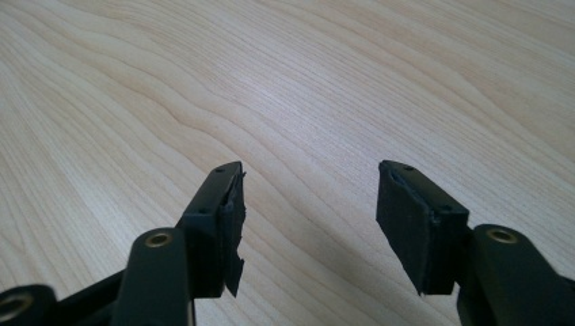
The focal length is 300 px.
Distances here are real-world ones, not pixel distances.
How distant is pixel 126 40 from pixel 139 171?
0.363ft

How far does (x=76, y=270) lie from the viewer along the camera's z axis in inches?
5.90

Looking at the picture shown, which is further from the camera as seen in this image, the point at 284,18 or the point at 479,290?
the point at 284,18

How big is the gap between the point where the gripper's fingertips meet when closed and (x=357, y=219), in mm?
49

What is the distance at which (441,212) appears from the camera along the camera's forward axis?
68 millimetres

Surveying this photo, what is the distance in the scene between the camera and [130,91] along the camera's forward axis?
0.639 feet

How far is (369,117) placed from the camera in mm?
169

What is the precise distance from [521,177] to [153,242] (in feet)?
0.557

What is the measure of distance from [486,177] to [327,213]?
0.083 m

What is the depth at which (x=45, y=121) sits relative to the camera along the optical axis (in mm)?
192

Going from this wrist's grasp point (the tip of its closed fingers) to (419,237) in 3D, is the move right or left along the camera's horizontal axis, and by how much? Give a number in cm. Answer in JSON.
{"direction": "right", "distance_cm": 2.5}

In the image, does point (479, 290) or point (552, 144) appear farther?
point (552, 144)

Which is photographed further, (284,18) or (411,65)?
(284,18)

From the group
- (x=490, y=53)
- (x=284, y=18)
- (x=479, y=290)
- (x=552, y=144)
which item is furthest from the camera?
(x=284, y=18)

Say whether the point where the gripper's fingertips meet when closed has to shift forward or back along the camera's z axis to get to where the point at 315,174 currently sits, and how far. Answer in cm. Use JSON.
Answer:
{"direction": "forward", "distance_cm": 4.6}

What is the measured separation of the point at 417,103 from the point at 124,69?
0.635ft

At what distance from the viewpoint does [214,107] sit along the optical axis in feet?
0.598

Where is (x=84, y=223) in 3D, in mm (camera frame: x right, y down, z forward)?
(-111, 33, 160)

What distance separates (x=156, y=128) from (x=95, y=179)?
0.045 metres

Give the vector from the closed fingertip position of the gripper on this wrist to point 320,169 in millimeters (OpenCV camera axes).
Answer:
(9, -3, 47)

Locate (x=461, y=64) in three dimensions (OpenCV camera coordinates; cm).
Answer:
(10.6, -6.0, 17.8)

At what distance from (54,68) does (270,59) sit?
0.517ft

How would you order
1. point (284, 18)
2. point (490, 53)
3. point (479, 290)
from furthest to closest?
point (284, 18) > point (490, 53) > point (479, 290)

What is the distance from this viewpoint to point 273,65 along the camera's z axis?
0.191m

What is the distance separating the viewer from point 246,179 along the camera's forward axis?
161 millimetres

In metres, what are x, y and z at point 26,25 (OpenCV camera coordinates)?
(-0.208, -0.110, 0.234)

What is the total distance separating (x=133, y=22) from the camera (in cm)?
22.2
